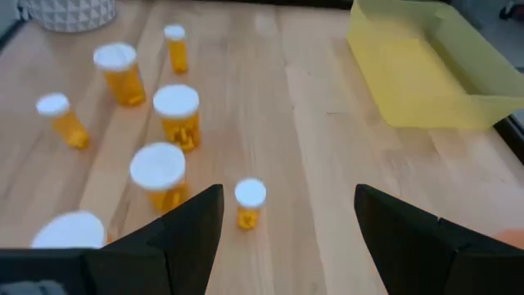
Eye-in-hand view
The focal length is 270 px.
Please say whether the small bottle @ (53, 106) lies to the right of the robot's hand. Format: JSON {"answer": false}
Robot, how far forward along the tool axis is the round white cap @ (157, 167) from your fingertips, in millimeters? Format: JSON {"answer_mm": 103}
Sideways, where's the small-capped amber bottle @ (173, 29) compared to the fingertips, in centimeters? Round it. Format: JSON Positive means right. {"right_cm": -13}
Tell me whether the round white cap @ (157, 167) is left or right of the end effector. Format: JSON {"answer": "left"}
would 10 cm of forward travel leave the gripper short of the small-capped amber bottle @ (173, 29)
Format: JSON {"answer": true}
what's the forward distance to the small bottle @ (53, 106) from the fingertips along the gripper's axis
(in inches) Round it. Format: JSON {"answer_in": 6}
